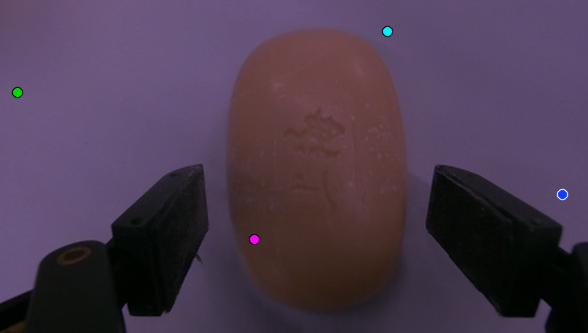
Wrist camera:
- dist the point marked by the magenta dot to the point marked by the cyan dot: 4 in.
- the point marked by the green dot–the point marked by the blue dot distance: 9 in.
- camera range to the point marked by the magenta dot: 4 in.
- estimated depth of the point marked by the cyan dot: 4 in.
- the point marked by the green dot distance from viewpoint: 5 in.
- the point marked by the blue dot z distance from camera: 4 in.
